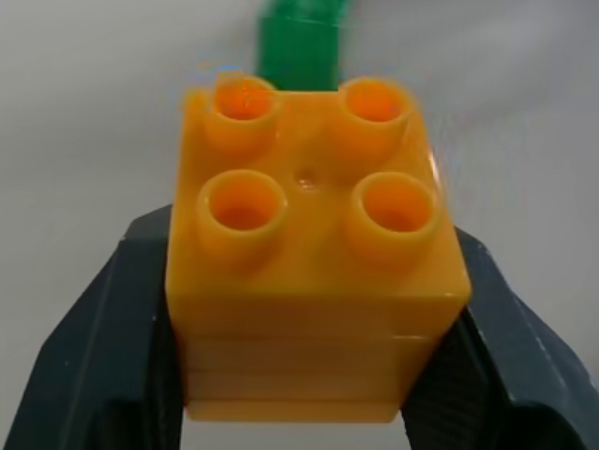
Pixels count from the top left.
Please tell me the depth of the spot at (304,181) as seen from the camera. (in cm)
7.3 cm
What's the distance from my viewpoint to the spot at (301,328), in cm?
6.9 cm
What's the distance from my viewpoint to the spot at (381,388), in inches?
3.1 in
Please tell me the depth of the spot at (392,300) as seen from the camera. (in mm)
65 mm
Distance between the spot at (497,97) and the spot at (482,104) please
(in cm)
0.9 cm
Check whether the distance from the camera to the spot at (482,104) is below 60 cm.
Yes
